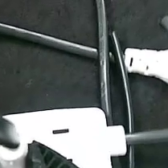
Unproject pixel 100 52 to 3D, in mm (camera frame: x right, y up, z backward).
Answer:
(7, 14, -169)

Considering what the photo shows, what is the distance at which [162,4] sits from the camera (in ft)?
0.581

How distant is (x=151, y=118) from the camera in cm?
16.7

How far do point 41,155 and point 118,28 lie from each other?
7.7 cm

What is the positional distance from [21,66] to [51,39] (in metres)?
0.019

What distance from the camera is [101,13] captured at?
17.2cm

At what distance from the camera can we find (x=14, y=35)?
0.553 feet

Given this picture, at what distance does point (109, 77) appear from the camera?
0.551 feet

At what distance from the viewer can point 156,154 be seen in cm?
16.4

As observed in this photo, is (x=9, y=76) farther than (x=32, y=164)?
Yes

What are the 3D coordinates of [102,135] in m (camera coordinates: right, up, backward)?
(0.007, -0.020, -0.143)

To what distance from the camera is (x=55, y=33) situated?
17.1 centimetres

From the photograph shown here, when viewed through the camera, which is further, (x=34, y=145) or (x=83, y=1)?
(x=83, y=1)

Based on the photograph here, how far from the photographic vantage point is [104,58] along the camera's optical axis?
168 mm

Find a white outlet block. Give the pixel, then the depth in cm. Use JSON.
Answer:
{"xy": [61, 138], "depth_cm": 14.1}

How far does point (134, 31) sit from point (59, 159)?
0.079m
